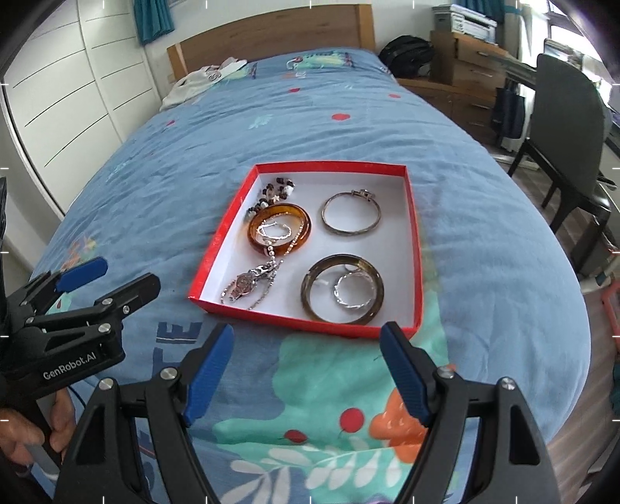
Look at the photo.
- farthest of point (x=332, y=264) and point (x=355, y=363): point (x=332, y=264)
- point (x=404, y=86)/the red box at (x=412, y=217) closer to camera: the red box at (x=412, y=217)
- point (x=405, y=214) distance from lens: 257 mm
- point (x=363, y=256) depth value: 240 mm
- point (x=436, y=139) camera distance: 362 mm
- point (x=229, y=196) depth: 319 mm
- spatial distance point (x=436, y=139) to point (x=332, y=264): 347 mm
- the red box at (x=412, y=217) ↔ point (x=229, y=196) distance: 242 mm
